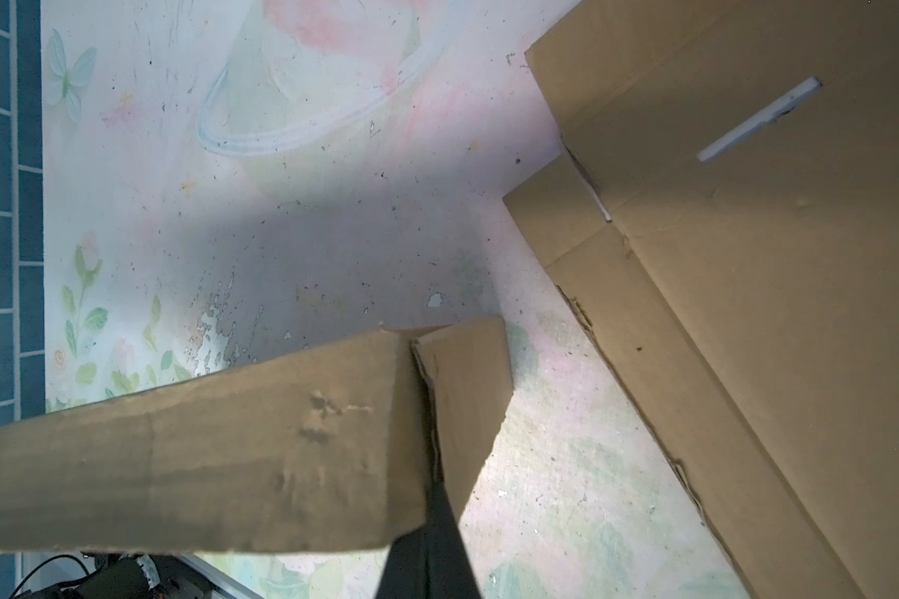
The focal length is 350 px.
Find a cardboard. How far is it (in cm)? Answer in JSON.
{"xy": [279, 456], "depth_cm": 9.2}
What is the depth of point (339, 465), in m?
0.084
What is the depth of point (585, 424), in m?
0.231
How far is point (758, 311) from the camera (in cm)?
19.2
